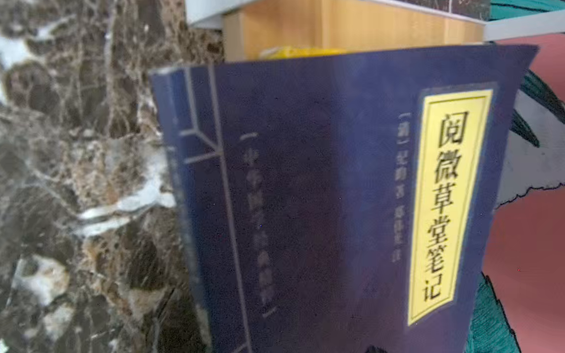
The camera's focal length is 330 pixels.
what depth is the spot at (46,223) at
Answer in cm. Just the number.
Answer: 10.7
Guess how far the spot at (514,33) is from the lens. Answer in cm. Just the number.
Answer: 21.6
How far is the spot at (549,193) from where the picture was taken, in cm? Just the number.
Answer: 32.3
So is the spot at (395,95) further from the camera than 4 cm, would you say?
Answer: yes
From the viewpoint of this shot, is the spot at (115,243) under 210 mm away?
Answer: yes
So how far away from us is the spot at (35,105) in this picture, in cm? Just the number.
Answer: 10.1
